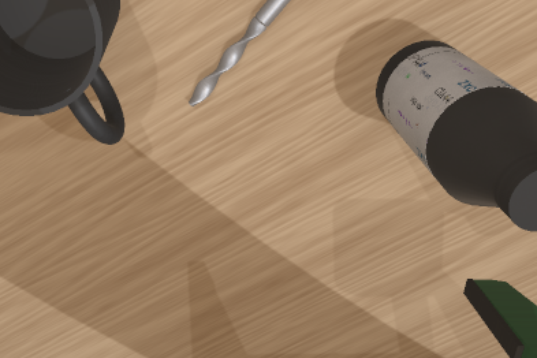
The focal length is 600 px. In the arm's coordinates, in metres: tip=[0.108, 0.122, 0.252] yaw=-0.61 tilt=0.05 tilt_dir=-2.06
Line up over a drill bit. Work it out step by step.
Drill bit: at (264, 18)
Going straight down, the gripper lands at: (199, 35)
Offset right in the picture ≈ 0.035 m
Offset up in the picture ≈ 0.012 m
Picture right, in the arm's axes = (cos(yaw), sin(yaw)) = (cos(-0.61), sin(-0.61)) = (0.820, -0.573)
Picture up, in the arm's axes = (-sin(yaw), cos(yaw)) = (0.573, 0.820)
Move = offset right · picture right + offset up · picture up = 0.035 · (0.820, -0.573) + 0.012 · (0.573, 0.820) = (0.036, -0.010) m
Goal = tip + move = (0.108, 0.122) + (0.036, -0.010) = (0.144, 0.112) m
Distance to move = √(0.036² + (-0.010)²) = 0.037 m
Lined up to begin with (within 0.02 m)? 0.037 ≥ 0.02, so no
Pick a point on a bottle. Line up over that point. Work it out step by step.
Bottle: at (478, 135)
Going straight down, the gripper lands at: (199, 35)
Offset right in the picture ≈ 0.117 m
Offset up in the picture ≈ -0.014 m
Picture right, in the arm's axes = (cos(yaw), sin(yaw)) = (cos(-0.61), sin(-0.61)) = (0.820, -0.573)
Picture up, in the arm's axes = (-sin(yaw), cos(yaw)) = (0.573, 0.820)
Move = offset right · picture right + offset up · picture up = 0.117 · (0.820, -0.573) + (-0.014) · (0.573, 0.820) = (0.088, -0.079) m
Goal = tip + move = (0.108, 0.122) + (0.088, -0.079) = (0.196, 0.043) m
Distance to move = √(0.088² + (-0.079)²) = 0.118 m
Lined up to begin with (within 0.02 m)? 0.118 ≥ 0.02, so no
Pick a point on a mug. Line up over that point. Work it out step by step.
Mug: at (29, 25)
Going straight down, the gripper lands at: (199, 35)
Offset right in the picture ≈ -0.094 m
Offset up in the picture ≈ 0.007 m
Picture right, in the arm's axes = (cos(yaw), sin(yaw)) = (cos(-0.61), sin(-0.61)) = (0.820, -0.573)
Picture up, in the arm's axes = (-sin(yaw), cos(yaw)) = (0.573, 0.820)
Move = offset right · picture right + offset up · picture up = -0.094 · (0.820, -0.573) + 0.007 · (0.573, 0.820) = (-0.073, 0.060) m
Goal = tip + move = (0.108, 0.122) + (-0.073, 0.060) = (0.035, 0.182) m
Distance to move = √((-0.073)² + 0.060²) = 0.094 m
Lined up to begin with (within 0.02 m)? 0.094 ≥ 0.02, so no
